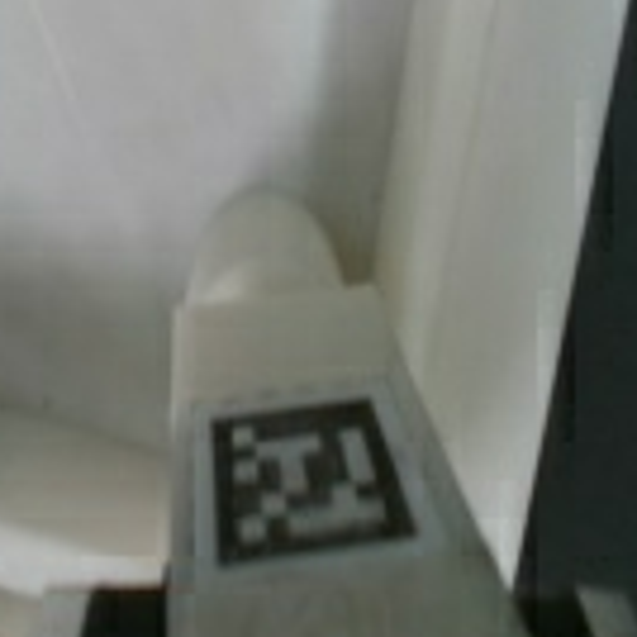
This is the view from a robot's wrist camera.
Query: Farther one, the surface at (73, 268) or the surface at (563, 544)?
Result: surface at (563, 544)
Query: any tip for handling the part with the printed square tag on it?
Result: keep the tag clean and uncovered
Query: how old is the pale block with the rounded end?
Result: i can't tell its age from a photo.
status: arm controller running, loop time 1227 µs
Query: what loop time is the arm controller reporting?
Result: 1227 µs
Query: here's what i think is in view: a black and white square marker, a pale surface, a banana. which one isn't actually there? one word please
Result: banana
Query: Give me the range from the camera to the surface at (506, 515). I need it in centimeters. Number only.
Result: 13.5
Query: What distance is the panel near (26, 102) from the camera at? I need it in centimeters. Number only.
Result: 13.8
